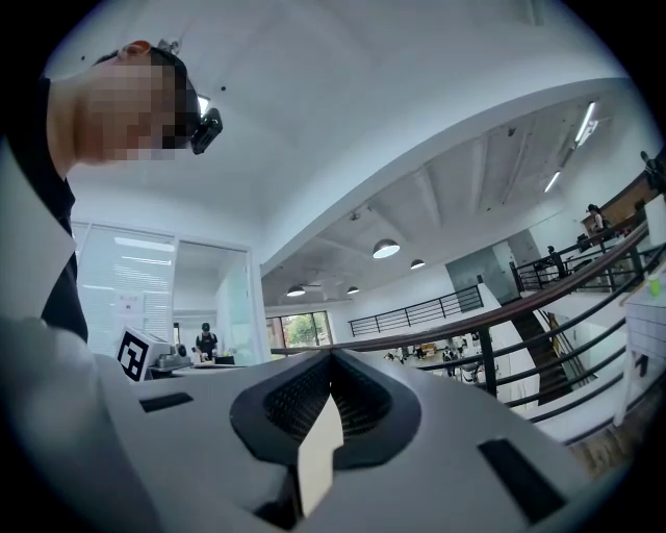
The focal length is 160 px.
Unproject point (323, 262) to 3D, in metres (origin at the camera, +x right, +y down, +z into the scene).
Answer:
(-0.381, -0.248, 5.518)

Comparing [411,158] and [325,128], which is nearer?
[411,158]

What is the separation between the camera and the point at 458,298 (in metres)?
4.977

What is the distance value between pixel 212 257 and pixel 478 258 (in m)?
7.591

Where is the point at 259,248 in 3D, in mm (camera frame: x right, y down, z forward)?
(-1062, -309, 2110)

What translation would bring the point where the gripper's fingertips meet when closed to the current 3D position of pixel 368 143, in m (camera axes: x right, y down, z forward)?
(0.318, -1.181, 1.049)

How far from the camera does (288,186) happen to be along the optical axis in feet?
6.404

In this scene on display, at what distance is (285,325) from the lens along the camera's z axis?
222.23 inches

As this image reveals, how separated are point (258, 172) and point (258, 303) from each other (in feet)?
6.410

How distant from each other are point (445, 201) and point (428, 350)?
728.7cm

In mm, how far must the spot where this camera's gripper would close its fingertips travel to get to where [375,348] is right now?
1080

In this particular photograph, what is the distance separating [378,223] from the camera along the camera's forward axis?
13.869 feet

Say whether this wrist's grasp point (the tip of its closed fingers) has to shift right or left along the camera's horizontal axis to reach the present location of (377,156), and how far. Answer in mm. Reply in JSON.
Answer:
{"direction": "right", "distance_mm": 355}

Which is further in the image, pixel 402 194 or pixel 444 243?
pixel 444 243

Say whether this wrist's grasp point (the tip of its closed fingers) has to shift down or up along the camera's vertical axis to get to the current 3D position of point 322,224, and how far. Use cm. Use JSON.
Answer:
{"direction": "up", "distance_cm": 51.2}

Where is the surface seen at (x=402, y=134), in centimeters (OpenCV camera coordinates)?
(53.4, -105.7, 94.4)

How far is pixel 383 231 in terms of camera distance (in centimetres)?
468.3

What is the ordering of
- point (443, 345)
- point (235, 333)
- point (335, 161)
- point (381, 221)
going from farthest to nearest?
point (443, 345) > point (381, 221) > point (235, 333) > point (335, 161)

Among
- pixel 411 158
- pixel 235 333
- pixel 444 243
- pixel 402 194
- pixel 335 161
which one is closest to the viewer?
pixel 411 158

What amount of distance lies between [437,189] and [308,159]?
11.606 ft

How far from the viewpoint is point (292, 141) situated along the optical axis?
175.7cm

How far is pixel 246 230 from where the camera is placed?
2065 mm

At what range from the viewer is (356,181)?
118.1cm

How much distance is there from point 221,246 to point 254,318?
39.11 inches

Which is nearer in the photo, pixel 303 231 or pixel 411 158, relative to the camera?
pixel 411 158

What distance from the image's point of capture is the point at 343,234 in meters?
4.384

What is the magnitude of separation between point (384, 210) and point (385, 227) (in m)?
0.633
